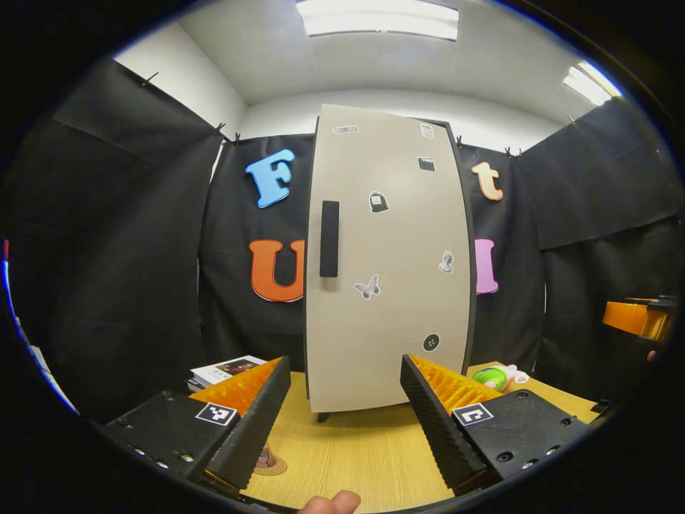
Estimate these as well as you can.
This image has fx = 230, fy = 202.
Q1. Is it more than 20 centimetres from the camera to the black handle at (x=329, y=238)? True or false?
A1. true

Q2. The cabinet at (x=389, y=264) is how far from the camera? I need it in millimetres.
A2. 390 millimetres

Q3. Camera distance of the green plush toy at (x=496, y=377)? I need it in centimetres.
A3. 45.0 centimetres

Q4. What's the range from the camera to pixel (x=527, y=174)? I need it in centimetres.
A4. 92.5 centimetres

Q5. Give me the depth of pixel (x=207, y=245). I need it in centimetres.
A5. 94.3 centimetres

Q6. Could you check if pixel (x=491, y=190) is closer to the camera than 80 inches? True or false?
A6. true

